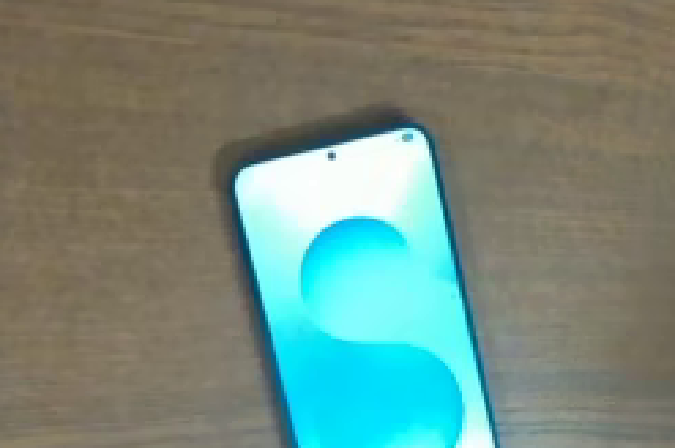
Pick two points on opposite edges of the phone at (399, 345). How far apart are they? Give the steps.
Actual size ≈ 7.3 cm
Endpoints: (276, 375), (470, 328)
Size in pixels = √((470 - 276)² + (375 - 328)²) = 200 px
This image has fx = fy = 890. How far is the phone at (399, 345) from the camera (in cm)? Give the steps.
Distance from the camera = focal length · actual size / size in pixels = 890 · 7.3 / 200 = 32.5 cm
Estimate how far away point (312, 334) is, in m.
0.316
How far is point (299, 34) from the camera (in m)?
0.320
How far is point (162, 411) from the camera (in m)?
0.313
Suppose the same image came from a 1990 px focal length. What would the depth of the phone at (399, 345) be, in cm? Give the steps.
Distance from the camera = focal length · actual size / size in pixels = 1990 · 7.3 / 200 = 72.6 cm
